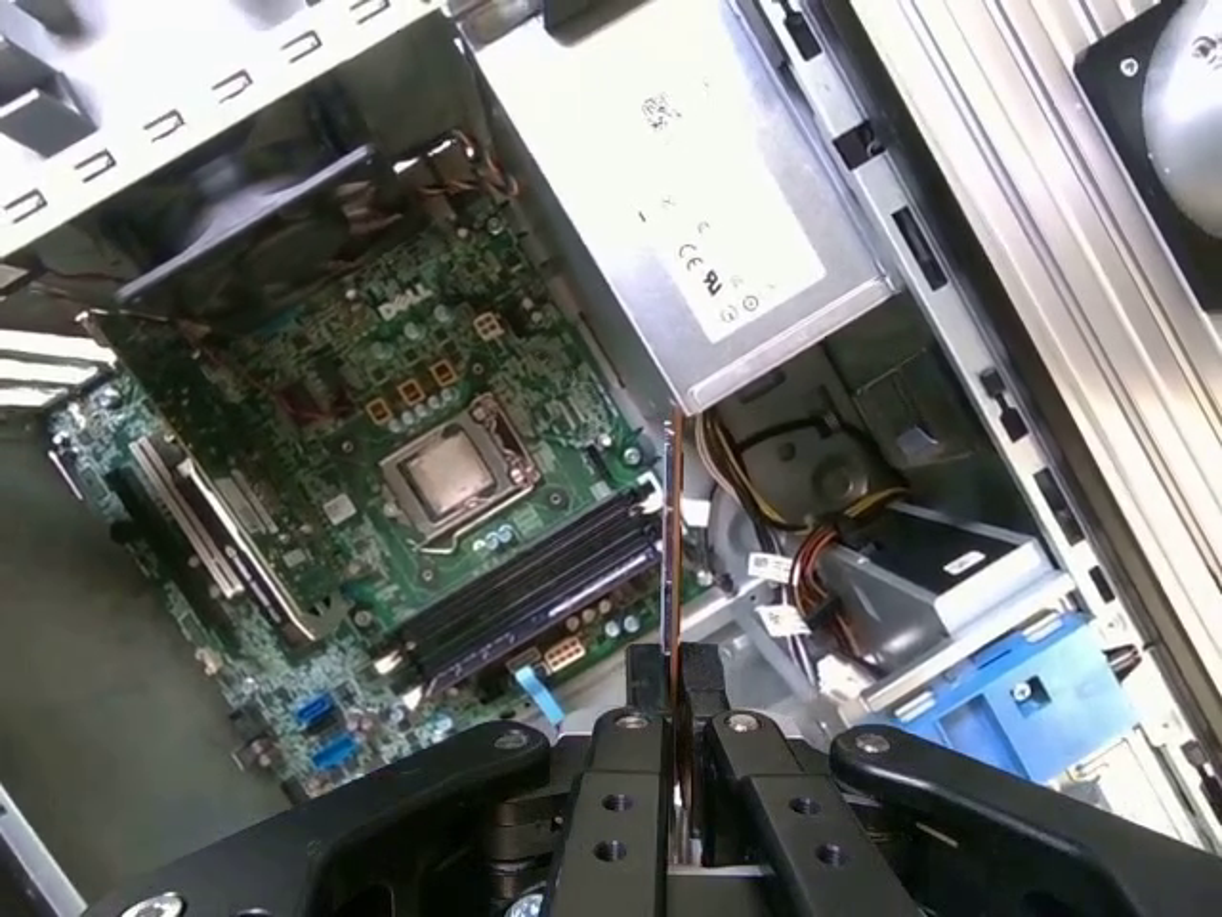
The CPU socket at pixel [468, 467] — how wide is it in reality? Reply in plain English.
=> roughly 67 mm
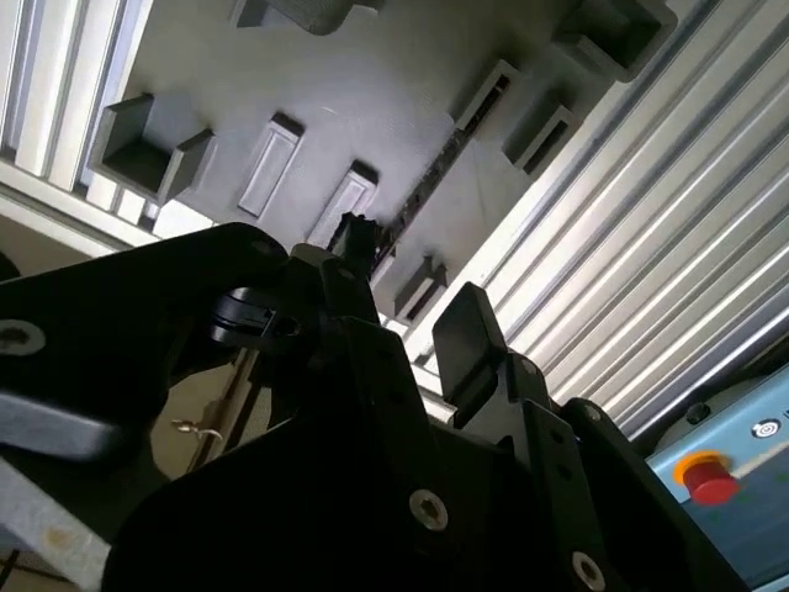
The red button at pixel [710, 486] — how wide is it in reality? Reply in plain English.
=> roughly 27 mm
